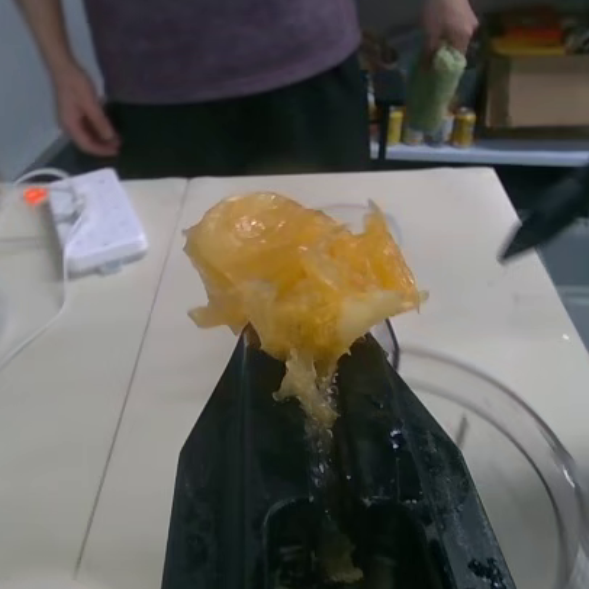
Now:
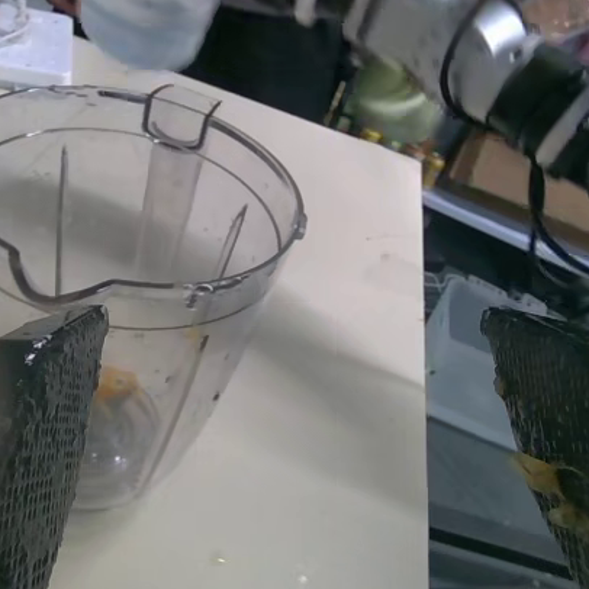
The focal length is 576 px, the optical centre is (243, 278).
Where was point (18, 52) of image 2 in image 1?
[88, 233]
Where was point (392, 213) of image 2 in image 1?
[496, 239]
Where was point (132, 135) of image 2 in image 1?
hidden
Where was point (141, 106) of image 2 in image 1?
hidden
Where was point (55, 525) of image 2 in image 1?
on the gripper
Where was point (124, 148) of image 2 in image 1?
hidden
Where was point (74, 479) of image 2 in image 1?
on the gripper
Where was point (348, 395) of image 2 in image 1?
[570, 478]
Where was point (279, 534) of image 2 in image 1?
out of view
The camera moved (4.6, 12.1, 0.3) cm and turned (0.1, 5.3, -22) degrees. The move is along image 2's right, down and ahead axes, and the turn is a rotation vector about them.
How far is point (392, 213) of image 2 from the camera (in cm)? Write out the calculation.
In image 1: (496, 239)
Lens distortion: small
Corrected for the turn = (496, 239) rotated by (-0.1, -5.3, 22) degrees = (432, 326)
Parallax in y = 326 - 213 = 113 px
Pixels from centre = 326 - 278 = 48 px
Depth = (focal length * move down - pixels from centre * move ahead) / parallax = (576 * 12.1 - 48 * 0.3) / 113 = (6969.6 - 14.4) / 113 = 6955.2 / 113 = 61.6 cm
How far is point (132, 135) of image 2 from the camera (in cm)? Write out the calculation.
In image 1: hidden, so can't triangulate
Depth by eye ~ 26.2 cm
